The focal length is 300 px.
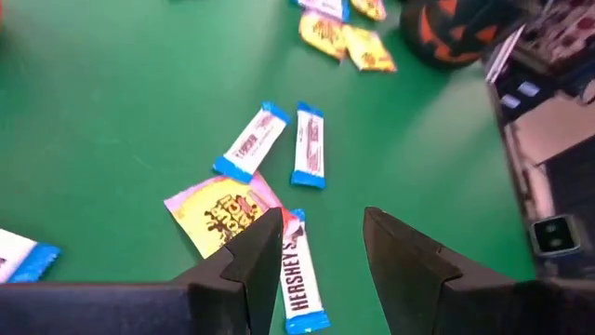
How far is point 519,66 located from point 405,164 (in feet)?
1.576

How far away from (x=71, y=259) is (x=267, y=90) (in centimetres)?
22.5

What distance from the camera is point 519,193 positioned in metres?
0.419

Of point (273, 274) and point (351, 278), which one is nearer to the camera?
point (273, 274)

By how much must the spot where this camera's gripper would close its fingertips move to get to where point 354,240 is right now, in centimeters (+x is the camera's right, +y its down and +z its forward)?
(4.1, 4.7, 17.2)

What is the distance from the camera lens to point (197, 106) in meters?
0.282

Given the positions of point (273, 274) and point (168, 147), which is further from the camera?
point (168, 147)

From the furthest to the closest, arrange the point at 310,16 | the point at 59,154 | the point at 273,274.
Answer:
the point at 310,16
the point at 59,154
the point at 273,274

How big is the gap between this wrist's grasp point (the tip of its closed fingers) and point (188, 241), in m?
0.152

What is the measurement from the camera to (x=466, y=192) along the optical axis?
37.6cm

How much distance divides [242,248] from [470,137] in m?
0.454

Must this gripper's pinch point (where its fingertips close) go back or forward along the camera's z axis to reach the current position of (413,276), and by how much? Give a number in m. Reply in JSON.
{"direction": "back", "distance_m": 0.039}

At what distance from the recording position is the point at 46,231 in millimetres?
194

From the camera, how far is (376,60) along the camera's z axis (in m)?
0.419

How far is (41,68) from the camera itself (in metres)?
0.242

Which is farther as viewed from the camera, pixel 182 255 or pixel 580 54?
pixel 580 54

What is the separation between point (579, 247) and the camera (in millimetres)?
331

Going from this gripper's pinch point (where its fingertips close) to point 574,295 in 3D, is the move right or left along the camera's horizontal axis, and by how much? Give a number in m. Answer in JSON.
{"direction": "right", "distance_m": 0.022}

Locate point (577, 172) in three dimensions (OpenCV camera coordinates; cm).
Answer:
(173.9, 1.7, 186.1)

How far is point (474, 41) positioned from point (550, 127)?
275.9 cm

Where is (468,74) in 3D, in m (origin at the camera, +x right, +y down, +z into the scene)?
(0.295, -0.166, 0.523)

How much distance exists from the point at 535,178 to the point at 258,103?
2.432 m

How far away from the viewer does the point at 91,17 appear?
282 millimetres

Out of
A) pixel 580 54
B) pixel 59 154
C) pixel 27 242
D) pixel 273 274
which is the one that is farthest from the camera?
pixel 580 54

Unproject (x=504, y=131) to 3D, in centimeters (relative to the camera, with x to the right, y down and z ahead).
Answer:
(33.1, -6.2, 48.2)

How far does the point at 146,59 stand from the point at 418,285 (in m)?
0.307

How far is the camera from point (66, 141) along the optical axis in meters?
0.224
